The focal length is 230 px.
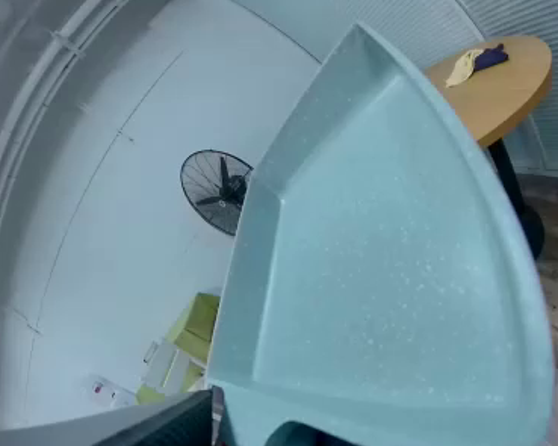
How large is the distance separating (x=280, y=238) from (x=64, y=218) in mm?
2370

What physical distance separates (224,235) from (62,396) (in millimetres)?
3005

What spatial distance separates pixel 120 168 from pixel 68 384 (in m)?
2.59

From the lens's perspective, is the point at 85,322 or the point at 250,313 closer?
the point at 250,313

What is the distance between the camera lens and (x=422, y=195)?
10.8cm

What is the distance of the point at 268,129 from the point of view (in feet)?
5.99

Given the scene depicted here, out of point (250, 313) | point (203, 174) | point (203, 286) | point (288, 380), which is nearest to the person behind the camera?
point (288, 380)

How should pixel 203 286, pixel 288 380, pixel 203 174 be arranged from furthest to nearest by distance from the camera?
1. pixel 203 286
2. pixel 203 174
3. pixel 288 380

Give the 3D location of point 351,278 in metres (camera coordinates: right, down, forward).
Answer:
(0.038, 0.028, 0.115)

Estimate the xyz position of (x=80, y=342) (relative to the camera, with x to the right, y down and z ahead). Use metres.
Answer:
(-2.052, 1.131, 1.645)

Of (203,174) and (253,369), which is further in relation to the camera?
(203,174)

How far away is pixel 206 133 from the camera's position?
1755mm

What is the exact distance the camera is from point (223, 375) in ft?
0.39

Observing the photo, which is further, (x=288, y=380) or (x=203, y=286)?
(x=203, y=286)

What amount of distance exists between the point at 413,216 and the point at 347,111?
9.0 cm

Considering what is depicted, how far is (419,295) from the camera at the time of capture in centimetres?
8.9

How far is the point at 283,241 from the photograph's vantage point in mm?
167

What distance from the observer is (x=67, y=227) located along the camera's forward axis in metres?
1.60

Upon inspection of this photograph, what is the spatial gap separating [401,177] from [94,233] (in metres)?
2.25

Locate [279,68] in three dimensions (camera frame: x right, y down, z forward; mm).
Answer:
(15, -1219, 1715)

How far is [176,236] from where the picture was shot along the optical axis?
5.837 feet

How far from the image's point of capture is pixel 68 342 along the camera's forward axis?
1.62 m

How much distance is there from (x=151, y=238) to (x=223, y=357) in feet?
6.26
